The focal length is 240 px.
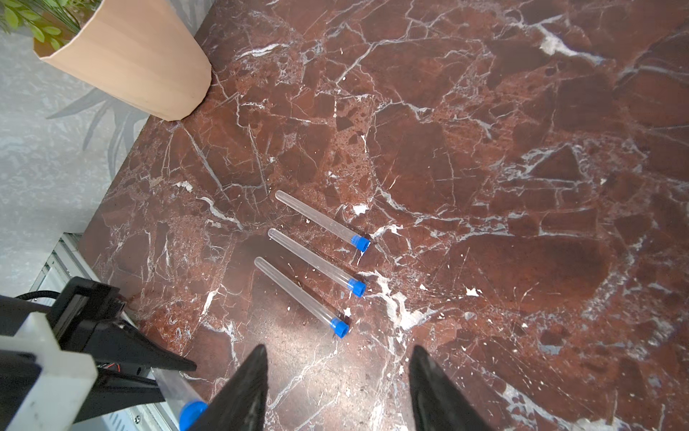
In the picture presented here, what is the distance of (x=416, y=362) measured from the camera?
0.095 meters

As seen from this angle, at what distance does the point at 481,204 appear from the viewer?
0.279 m

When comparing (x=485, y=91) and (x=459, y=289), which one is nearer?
(x=459, y=289)

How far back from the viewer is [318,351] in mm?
303

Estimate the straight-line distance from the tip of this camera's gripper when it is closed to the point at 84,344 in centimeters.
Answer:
18.3

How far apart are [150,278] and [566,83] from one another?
2.166ft

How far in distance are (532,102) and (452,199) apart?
0.465 ft

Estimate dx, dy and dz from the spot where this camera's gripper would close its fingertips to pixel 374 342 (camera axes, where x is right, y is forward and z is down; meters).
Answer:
(0.044, 0.189, 0.086)

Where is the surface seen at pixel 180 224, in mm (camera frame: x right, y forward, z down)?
(-279, 434, 12)

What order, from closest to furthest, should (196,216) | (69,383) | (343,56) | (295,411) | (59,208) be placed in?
(69,383) → (295,411) → (343,56) → (196,216) → (59,208)

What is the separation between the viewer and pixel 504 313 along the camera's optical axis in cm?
24.9

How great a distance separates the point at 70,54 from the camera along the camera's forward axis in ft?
1.079

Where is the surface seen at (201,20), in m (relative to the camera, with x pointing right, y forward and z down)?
(-0.319, 0.572, -0.434)

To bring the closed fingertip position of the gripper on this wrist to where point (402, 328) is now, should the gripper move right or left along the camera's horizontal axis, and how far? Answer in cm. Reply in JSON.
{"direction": "right", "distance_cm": 7.5}

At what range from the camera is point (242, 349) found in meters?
0.339

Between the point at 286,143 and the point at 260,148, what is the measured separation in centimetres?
5.0

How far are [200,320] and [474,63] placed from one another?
1.705 ft

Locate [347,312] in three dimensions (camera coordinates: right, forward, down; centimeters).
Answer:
(1.4, 30.2, 11.1)

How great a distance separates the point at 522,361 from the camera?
23.6cm

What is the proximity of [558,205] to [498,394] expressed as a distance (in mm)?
189

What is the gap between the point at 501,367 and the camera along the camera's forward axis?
0.240m

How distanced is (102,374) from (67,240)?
1.901 ft

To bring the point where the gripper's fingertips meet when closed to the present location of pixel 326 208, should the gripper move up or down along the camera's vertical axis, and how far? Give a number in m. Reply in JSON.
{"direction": "up", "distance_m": 0.062}

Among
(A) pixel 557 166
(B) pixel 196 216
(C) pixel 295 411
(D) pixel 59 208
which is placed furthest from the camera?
(D) pixel 59 208

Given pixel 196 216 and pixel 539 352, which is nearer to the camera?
pixel 539 352

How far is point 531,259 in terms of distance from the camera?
25.2 centimetres
